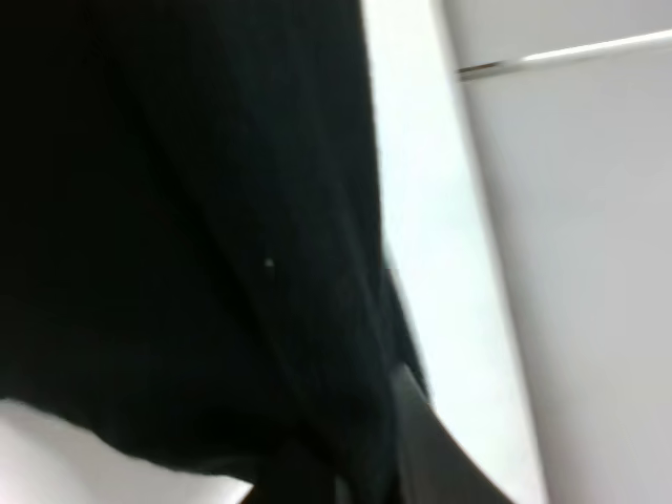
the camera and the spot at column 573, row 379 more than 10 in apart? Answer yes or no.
Yes
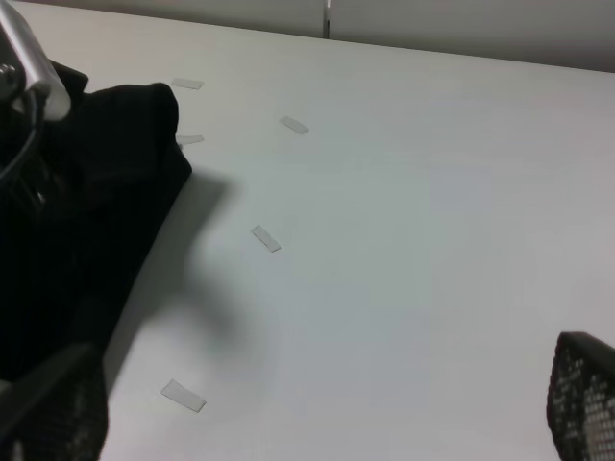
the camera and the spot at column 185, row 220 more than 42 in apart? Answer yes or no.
No
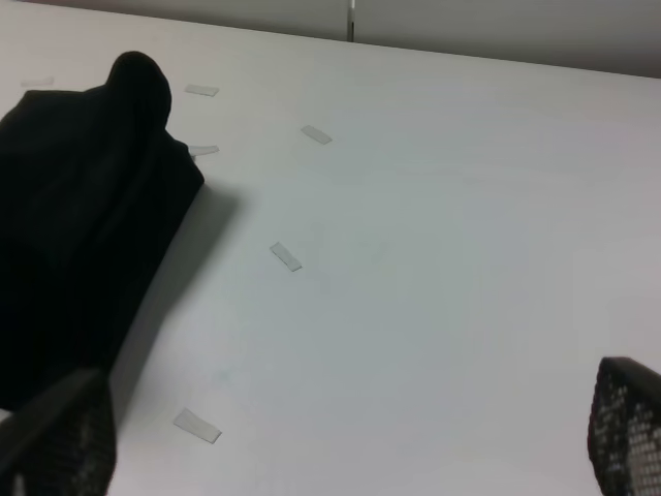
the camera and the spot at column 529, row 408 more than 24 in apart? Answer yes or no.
No
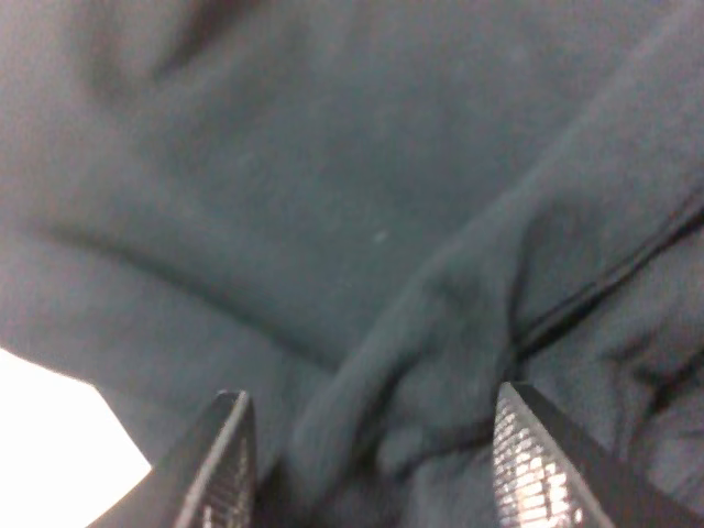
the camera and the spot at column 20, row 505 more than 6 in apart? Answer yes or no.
Yes
